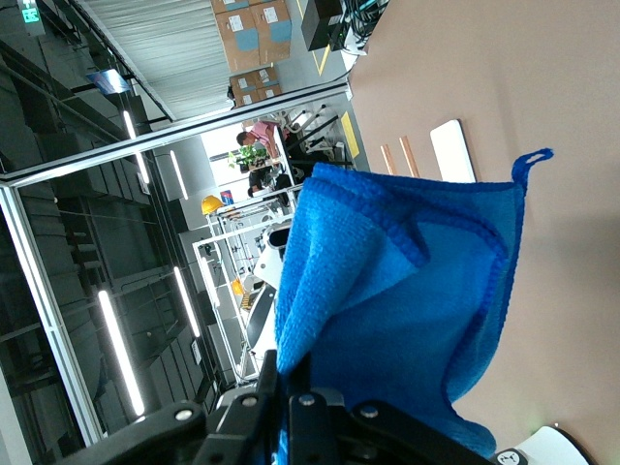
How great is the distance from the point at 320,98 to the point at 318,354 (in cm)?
121.7

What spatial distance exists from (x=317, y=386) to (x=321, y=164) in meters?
0.091

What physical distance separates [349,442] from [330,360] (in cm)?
4.8

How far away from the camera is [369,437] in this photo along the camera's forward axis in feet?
0.336

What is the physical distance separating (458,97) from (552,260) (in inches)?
13.33

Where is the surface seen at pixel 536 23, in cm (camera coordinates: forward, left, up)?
(49.3, -29.7, 27.9)

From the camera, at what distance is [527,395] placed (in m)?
0.778

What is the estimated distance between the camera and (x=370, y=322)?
155mm

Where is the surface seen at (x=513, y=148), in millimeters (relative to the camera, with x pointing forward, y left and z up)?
(602, -326, 138)

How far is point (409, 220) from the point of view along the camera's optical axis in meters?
0.140

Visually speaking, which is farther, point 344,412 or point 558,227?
point 558,227

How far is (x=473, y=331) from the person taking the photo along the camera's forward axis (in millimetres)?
162

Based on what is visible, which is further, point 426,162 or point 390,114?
point 390,114

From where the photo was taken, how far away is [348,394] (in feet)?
0.517

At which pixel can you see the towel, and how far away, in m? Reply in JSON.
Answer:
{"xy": [407, 310], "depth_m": 0.156}

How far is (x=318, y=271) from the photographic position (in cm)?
13.7

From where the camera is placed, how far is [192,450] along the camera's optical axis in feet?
0.345

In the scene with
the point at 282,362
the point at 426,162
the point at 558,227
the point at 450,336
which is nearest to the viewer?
the point at 282,362
